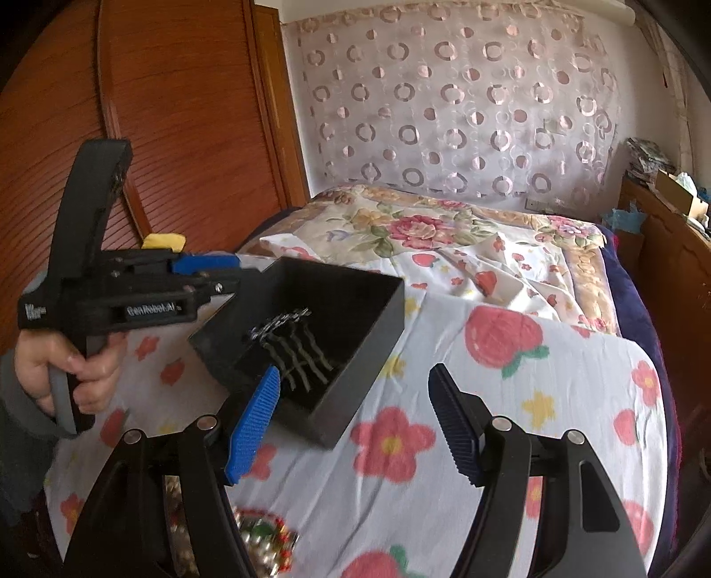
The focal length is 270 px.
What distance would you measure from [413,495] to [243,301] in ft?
0.665

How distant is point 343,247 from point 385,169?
1262mm

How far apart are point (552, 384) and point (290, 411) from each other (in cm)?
19.7

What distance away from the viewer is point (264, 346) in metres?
0.234

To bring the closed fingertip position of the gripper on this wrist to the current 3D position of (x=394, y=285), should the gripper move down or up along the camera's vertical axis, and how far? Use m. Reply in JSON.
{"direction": "up", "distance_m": 0.048}

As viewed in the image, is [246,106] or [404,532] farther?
[246,106]

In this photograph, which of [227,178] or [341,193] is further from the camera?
[341,193]

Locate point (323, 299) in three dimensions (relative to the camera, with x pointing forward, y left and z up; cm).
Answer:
(25.3, 2.8, 0.0)

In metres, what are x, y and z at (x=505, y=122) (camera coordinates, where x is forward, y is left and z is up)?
(1.286, -0.968, 1.135)

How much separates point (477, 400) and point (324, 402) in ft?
0.269

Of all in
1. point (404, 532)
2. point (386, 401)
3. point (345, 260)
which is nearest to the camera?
point (404, 532)

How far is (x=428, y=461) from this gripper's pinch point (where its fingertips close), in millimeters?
85

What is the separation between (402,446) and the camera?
162 mm

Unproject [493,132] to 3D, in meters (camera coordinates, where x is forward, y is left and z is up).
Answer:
(1.366, -0.906, 1.090)

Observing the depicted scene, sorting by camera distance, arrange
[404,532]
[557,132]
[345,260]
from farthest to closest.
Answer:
1. [557,132]
2. [345,260]
3. [404,532]

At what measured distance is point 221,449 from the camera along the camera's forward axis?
0.064m

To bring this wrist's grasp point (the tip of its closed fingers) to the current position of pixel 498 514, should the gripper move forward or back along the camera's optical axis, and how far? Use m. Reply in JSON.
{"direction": "back", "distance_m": 0.090}

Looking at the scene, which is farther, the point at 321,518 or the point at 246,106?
the point at 246,106

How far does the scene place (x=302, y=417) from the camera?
13.3 centimetres

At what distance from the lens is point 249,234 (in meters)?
1.125

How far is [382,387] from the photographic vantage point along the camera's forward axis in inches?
7.91

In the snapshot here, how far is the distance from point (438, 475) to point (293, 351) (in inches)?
5.93

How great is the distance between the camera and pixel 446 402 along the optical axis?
0.294 ft

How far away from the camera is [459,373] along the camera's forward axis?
0.653 ft

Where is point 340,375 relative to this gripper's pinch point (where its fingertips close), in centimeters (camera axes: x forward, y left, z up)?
(1.7, 0.9, -0.5)

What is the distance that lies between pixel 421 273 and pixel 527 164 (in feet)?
4.625

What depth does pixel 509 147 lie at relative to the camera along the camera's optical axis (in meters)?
1.378
